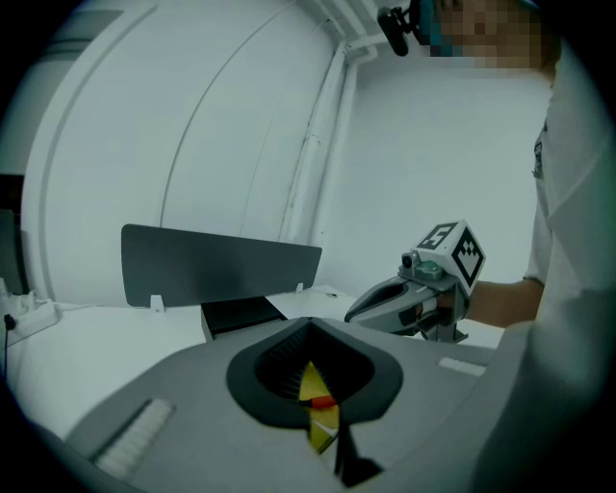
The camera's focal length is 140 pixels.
Which sits closer to the camera, pixel (220, 137) or pixel (317, 135), in this frame?
=> Pixel (220, 137).
Which sits closer to the camera, pixel (238, 265) or pixel (311, 330), in this frame?
=> Pixel (311, 330).
Which sits closer to the camera, pixel (302, 168) or pixel (344, 298), in this frame?
=> Pixel (302, 168).
How far is it from pixel (261, 223) over to pixel (317, 135), in meters?
=> Approx. 0.520 meters.
